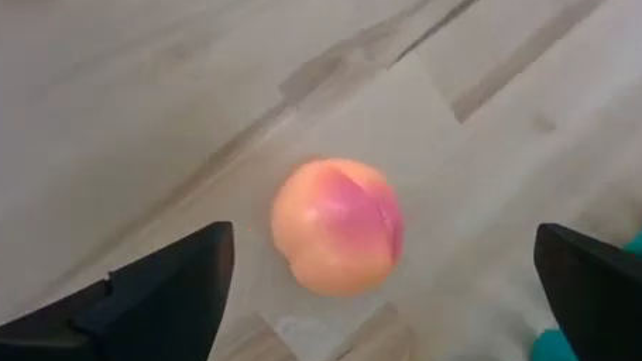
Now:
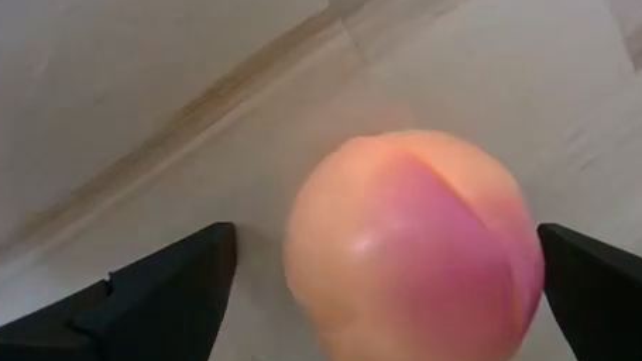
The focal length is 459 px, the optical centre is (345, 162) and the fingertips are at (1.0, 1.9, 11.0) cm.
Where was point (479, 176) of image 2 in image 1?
[366, 175]
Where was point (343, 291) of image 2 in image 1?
[302, 236]
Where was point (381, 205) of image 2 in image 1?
[319, 194]
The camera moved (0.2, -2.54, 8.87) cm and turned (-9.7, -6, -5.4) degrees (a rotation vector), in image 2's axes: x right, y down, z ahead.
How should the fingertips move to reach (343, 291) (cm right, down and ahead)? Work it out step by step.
Same point in image 1: (302, 236)
Lens distortion: small
Without the rotation = (302, 236) rotated by (9.7, 6, 5.4) degrees = (347, 156)
Parallax in y = 156 − 291 = -135 px
Pixels from centre = 156 − 162 = -6 px
Depth = (focal length × move down − pixels from centre × move ahead) / parallax = (459 × (-2.54) − (-6) × 8.87) / (-135) = (-1165.86 − (-53.22)) / (-135) = -1112.64 / (-135) = 8.2 cm
Right of the camera = (x − centre x) × depth / focal length = (343 − 345) × 8.2 / 459 = 0.0 cm
Down from the camera = (y − centre y) × depth / focal length = (291 − 162) × 8.2 / 459 = 2.3 cm
From the fingertips = (right, down, depth) − fingertips = (0.0, 2.3, 8.2) − (1.0, 1.9, 11.0) = (-1.0, 0.4, -2.8) cm
Between the fingers? maybe
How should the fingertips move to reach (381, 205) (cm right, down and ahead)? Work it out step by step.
Same point in image 1: (319, 194)
Lens distortion: small
Without the rotation = (319, 194) rotated by (9.7, 6, 5.4) degrees = (368, 116)
Parallax in y = 116 − 205 = -89 px
Pixels from centre = 116 − 162 = -46 px
Depth = (focal length × move down − pixels from centre × move ahead) / parallax = (459 × (-2.54) − (-46) × 8.87) / (-89) = (-1165.86 − (-408.02)) / (-89) = -757.84 / (-89) = 8.5 cm
Right of the camera = (x − centre x) × depth / focal length = (381 − 345) × 8.5 / 459 = 0.7 cm
Down from the camera = (y − centre y) × depth / focal length = (205 − 162) × 8.5 / 459 = 0.8 cm
From the fingertips = (right, down, depth) − fingertips = (0.7, 0.8, 8.5) − (1.0, 1.9, 11.0) = (-0.3, -1.1, -2.5) cm
Between the fingers? no
